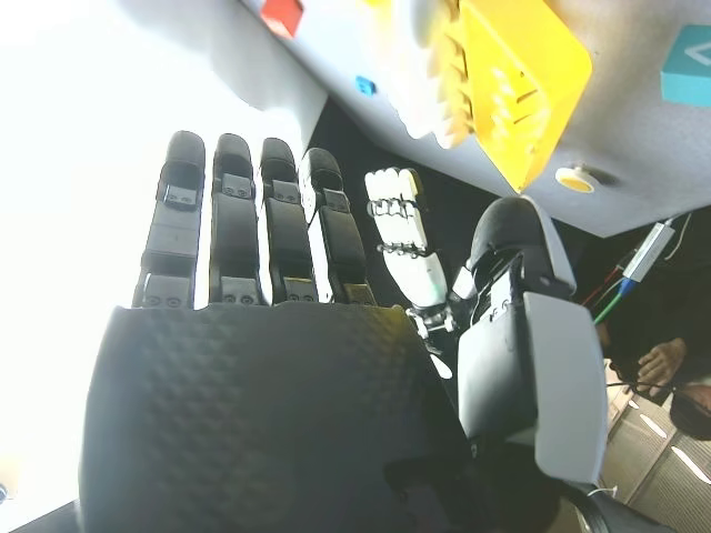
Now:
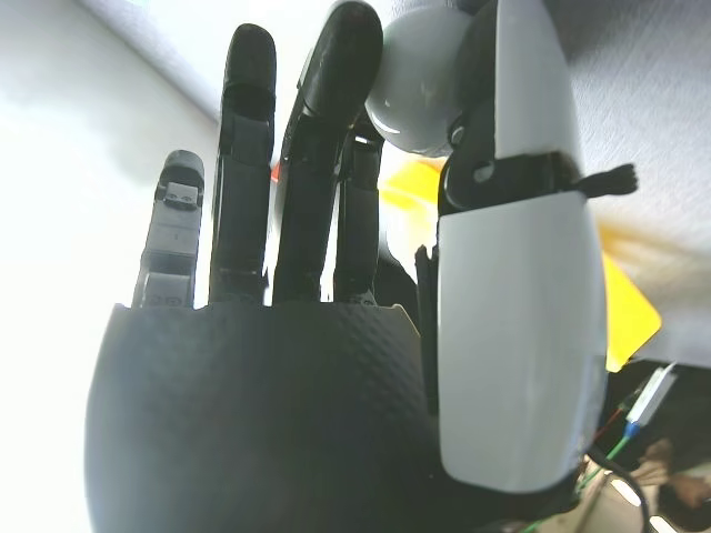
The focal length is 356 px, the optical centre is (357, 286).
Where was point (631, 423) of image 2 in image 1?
[625, 280]
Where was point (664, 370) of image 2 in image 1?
[663, 225]
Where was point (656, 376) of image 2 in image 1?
[653, 232]
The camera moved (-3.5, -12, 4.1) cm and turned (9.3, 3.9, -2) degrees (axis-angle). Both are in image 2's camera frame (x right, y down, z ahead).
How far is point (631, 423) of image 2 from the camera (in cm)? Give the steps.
Same point in image 1: (625, 280)
Lens distortion: too large to triangulate
Depth by eye ≈ 52.9 cm
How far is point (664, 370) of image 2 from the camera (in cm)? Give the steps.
Same point in image 1: (663, 225)
Lens distortion: too large to triangulate
Depth by eye ≈ 51.8 cm
